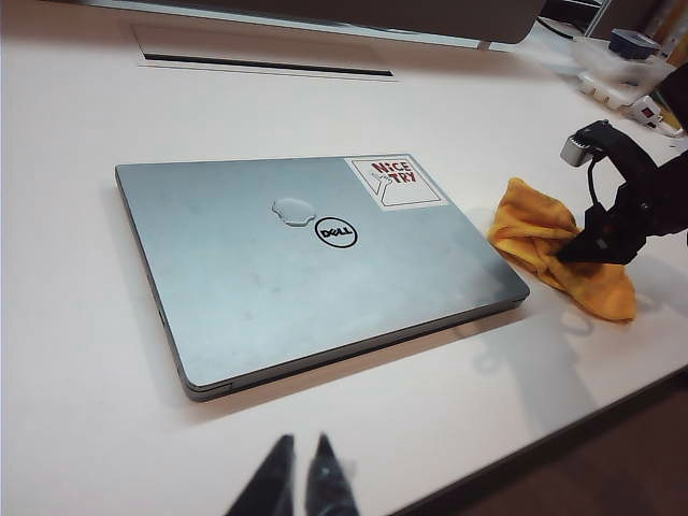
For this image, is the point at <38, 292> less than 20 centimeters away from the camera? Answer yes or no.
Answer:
No.
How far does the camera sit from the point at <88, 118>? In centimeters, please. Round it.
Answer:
Approximately 48 centimeters.
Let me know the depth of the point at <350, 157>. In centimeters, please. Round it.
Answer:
Approximately 54 centimeters.
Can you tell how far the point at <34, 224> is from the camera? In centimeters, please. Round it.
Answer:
Approximately 37 centimeters.
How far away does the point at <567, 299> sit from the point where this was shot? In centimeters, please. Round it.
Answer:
Approximately 51 centimeters.
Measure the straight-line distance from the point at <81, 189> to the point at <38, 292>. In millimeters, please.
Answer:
Approximately 114 millimeters.
